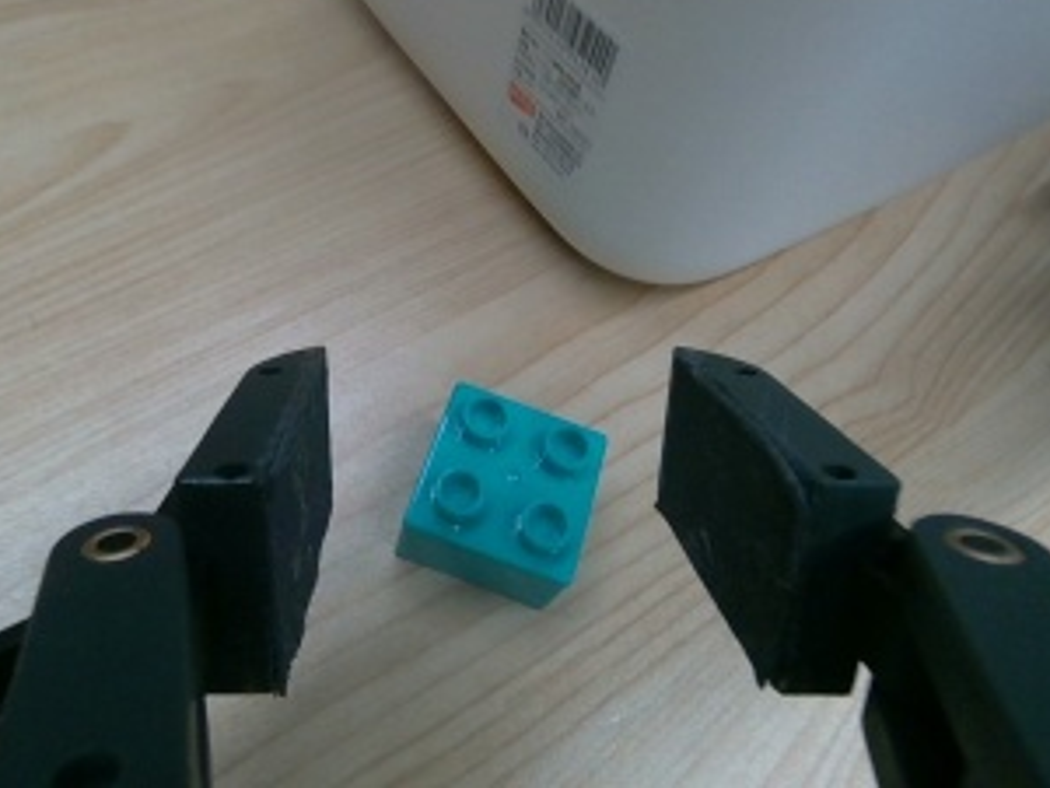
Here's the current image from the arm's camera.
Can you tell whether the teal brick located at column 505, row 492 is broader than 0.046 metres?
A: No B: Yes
A: No

